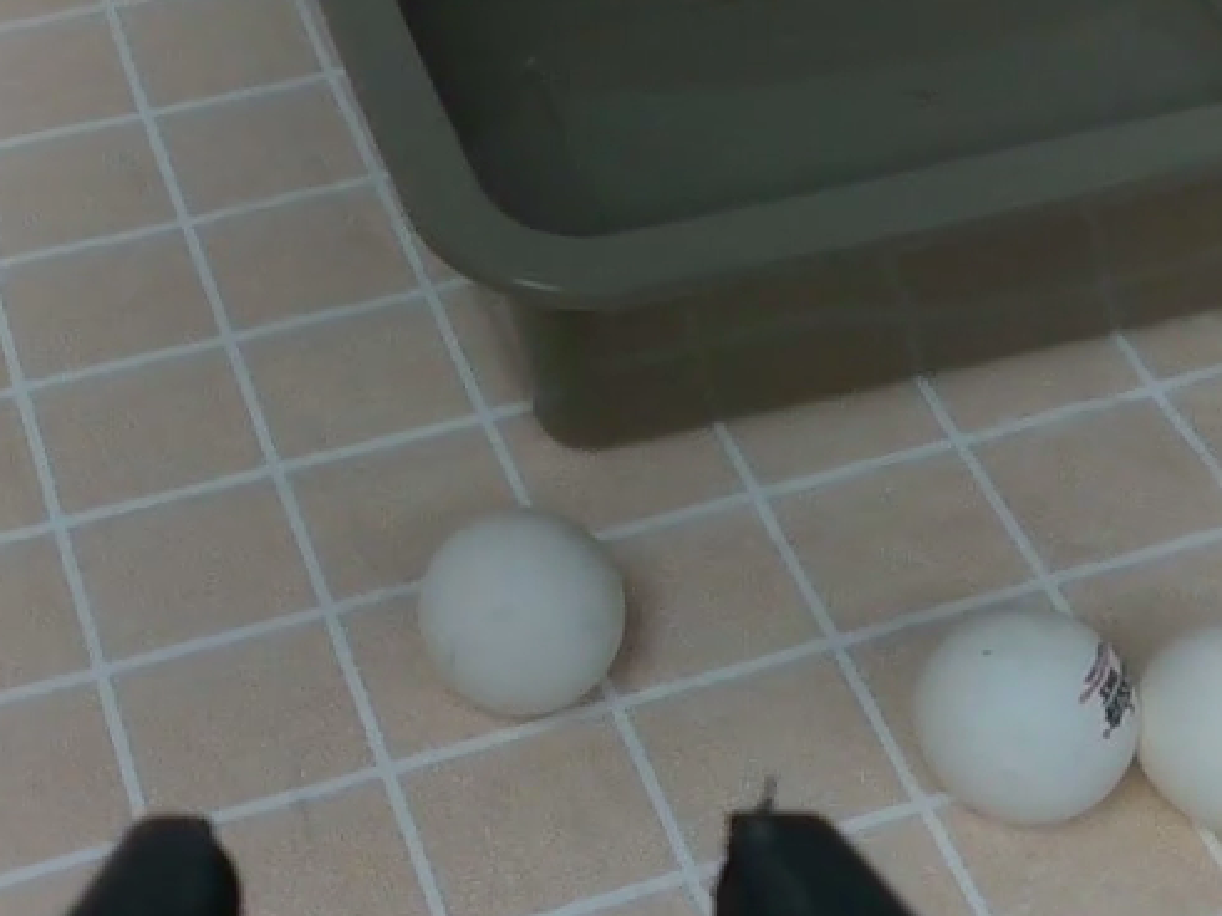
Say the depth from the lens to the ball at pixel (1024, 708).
about 16 inches
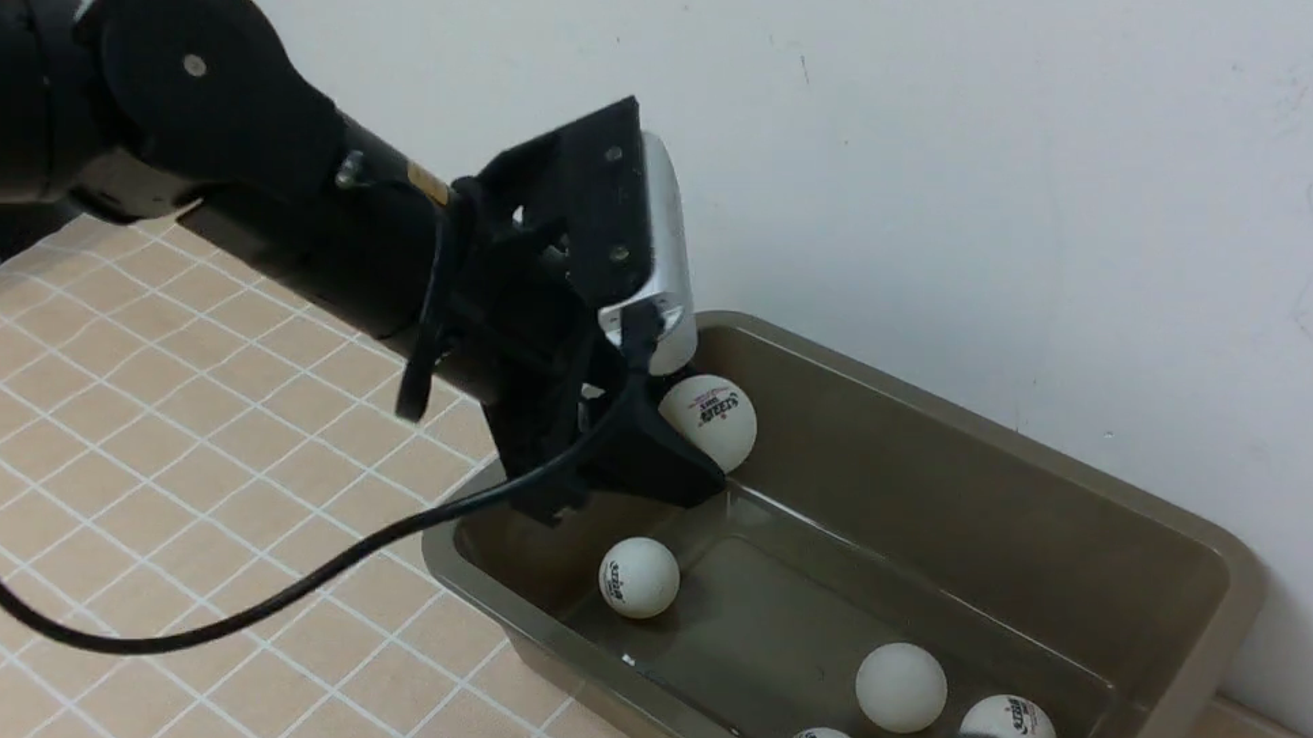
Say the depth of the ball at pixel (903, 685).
about 21 inches
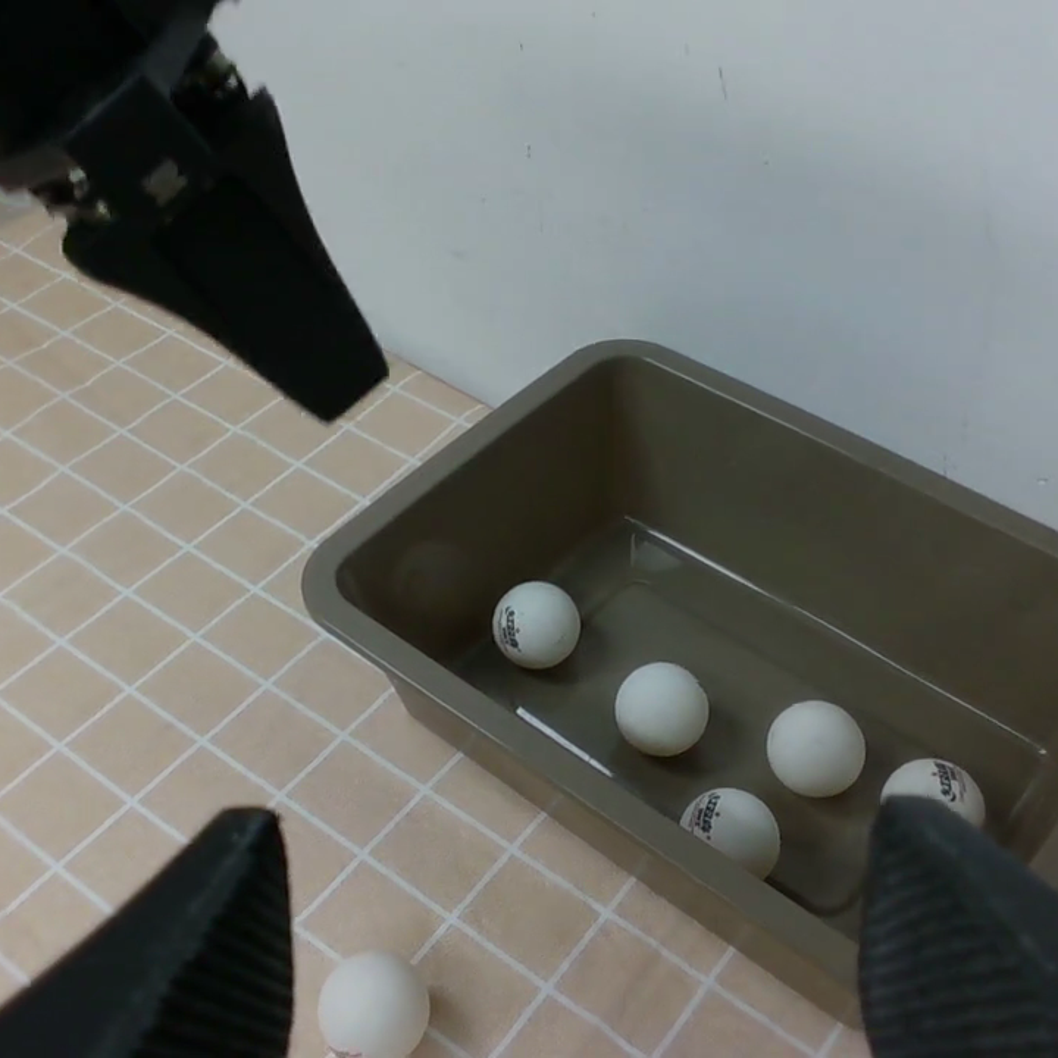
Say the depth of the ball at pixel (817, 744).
about 21 inches
